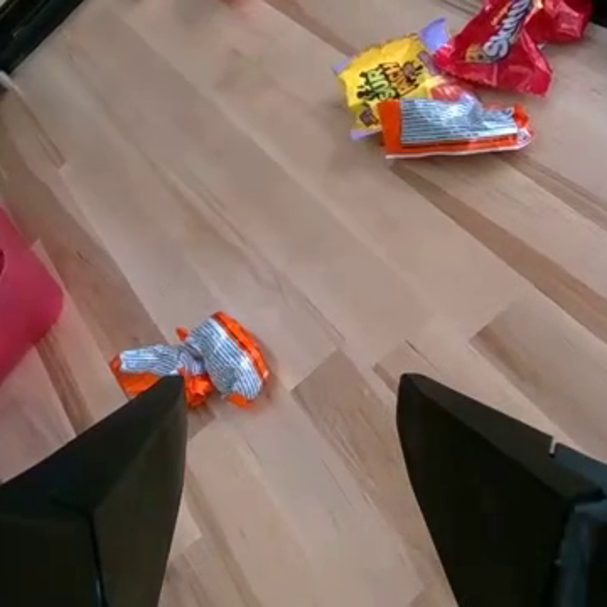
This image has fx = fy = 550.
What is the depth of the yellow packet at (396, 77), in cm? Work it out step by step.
Physical size ≈ 5.4 cm
Edges: (348, 102), (430, 61)
Size in pixels = √((430 - 348)² + (102 - 61)²) = 92 px
Depth = focal length × physical size / size in pixels = 550 × 5.4 / 92 = 32.3 cm
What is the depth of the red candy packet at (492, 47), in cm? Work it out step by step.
Physical size ≈ 5.7 cm
Edges: (440, 47), (538, 47)
Size in pixels = 538 - 440 = 98 px
Depth = focal length × physical size / size in pixels = 550 × 5.7 / 98 = 32.0 cm
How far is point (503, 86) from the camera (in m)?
0.315
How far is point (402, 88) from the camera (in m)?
0.336
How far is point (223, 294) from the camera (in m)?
0.357
